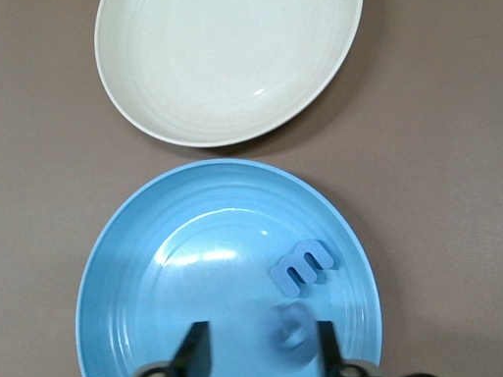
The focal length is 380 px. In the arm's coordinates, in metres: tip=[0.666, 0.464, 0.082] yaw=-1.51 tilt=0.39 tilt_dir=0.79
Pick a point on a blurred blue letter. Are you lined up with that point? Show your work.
Blurred blue letter: at (290, 332)
Where the gripper would land: (298, 318)
Offset right in the image ≈ -0.006 m
Offset up in the image ≈ -0.010 m
Image right, in the arm's axes = (cos(yaw), sin(yaw)) = (cos(-1.51), sin(-1.51)) = (0.061, -0.998)
Image up, in the arm's axes = (-sin(yaw), cos(yaw)) = (0.998, 0.061)
Move = offset right × image right + offset up × image up = -0.006 × (0.061, -0.998) + (-0.010) × (0.998, 0.061) = (-0.010, 0.005) m
Goal = tip + move = (0.666, 0.464) + (-0.010, 0.005) = (0.656, 0.469) m
Length of the move = √((-0.010)² + 0.005²) = 0.011 m
Lined up (within 0.02 m)? 0.011 < 0.02, so yes
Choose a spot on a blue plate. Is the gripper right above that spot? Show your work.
Blue plate: at (168, 258)
Where the gripper would land: (298, 318)
Offset right in the image ≈ -0.091 m
Offset up in the image ≈ 0.037 m
Image right, in the arm's axes = (cos(yaw), sin(yaw)) = (cos(-1.51), sin(-1.51)) = (0.061, -0.998)
Image up, in the arm's axes = (-sin(yaw), cos(yaw)) = (0.998, 0.061)
Move = offset right × image right + offset up × image up = -0.091 × (0.061, -0.998) + 0.037 × (0.998, 0.061) = (0.031, 0.093) m
Goal = tip + move = (0.666, 0.464) + (0.031, 0.093) = (0.697, 0.557) m
Length of the move = √(0.031² + 0.093²) = 0.098 m
Lined up (within 0.02 m)? 0.098 ≥ 0.02, so no
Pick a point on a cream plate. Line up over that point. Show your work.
Cream plate: at (226, 52)
Where the gripper would land: (298, 318)
Offset right in the image ≈ -0.051 m
Offset up in the image ≈ 0.183 m
Image right, in the arm's axes = (cos(yaw), sin(yaw)) = (cos(-1.51), sin(-1.51)) = (0.061, -0.998)
Image up, in the arm's axes = (-sin(yaw), cos(yaw)) = (0.998, 0.061)
Move = offset right × image right + offset up × image up = -0.051 × (0.061, -0.998) + 0.183 × (0.998, 0.061) = (0.180, 0.062) m
Goal = tip + move = (0.666, 0.464) + (0.180, 0.062) = (0.846, 0.526) m
Length of the move = √(0.180² + 0.062²) = 0.190 m
Lined up before the move (within 0.02 m)? 0.190 ≥ 0.02, so no
